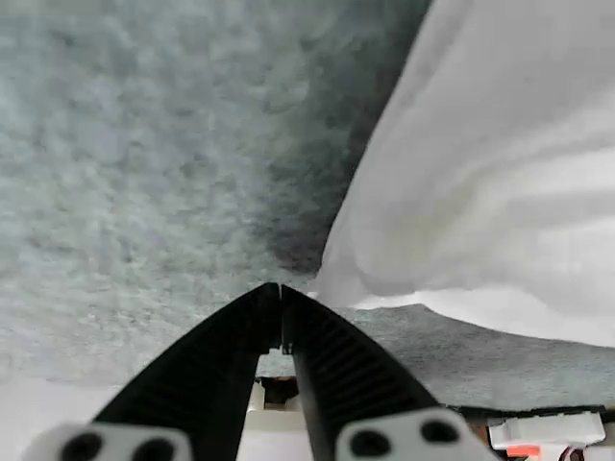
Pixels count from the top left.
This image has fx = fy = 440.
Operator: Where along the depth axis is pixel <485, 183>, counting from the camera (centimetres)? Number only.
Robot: 9.6
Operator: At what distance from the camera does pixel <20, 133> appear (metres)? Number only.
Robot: 0.082
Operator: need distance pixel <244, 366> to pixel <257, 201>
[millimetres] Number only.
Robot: 39
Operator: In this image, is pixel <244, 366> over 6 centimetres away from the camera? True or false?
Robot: true
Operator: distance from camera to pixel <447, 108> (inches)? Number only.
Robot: 3.1
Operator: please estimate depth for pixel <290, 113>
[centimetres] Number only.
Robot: 7.9
